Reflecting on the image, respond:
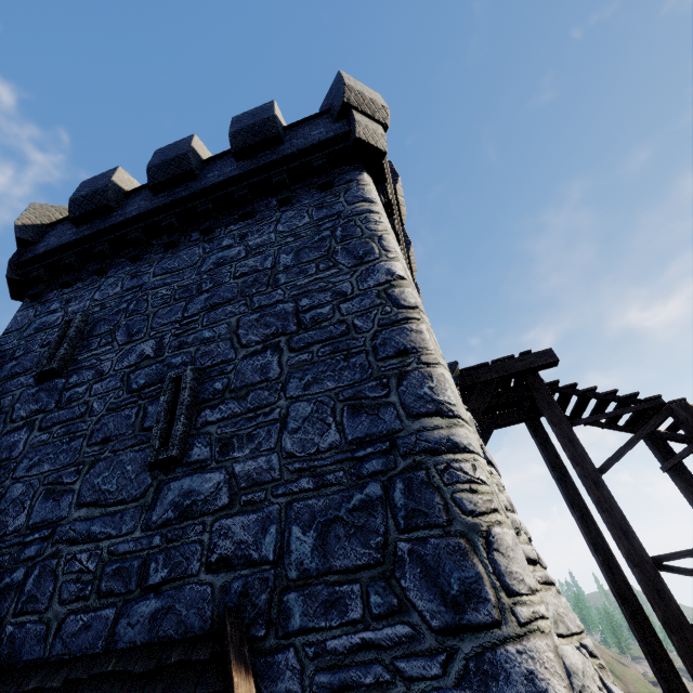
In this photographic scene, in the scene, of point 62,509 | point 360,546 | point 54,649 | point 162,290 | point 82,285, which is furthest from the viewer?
point 82,285

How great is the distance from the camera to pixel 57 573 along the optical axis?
14.0 ft

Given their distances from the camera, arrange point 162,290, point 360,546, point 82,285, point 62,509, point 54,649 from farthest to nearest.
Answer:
point 82,285 → point 162,290 → point 62,509 → point 54,649 → point 360,546

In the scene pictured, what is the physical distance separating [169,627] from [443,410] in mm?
3675

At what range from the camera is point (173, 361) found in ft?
19.6

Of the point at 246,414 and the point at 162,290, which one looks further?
the point at 162,290

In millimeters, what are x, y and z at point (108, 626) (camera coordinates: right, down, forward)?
(-2559, 3014, 3730)

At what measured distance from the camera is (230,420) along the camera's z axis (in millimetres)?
4859

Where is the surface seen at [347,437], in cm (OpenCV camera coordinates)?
(1, 111, 419)

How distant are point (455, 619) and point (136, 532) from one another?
3.76 m

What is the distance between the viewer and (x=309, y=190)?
26.6ft

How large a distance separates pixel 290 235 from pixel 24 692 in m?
7.18

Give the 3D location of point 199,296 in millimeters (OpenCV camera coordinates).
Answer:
(-2914, -1000, 6883)

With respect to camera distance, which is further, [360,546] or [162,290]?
[162,290]

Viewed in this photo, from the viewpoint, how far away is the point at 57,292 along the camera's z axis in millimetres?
8859

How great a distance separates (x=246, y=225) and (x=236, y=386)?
4438 millimetres

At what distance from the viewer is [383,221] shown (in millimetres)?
6723

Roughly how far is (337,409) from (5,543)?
4955mm

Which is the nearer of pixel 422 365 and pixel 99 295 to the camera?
pixel 422 365

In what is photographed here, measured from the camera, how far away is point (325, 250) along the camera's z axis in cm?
654

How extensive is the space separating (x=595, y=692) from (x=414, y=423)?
252 centimetres

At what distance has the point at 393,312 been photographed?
514cm

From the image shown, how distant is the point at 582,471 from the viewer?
7.05 m
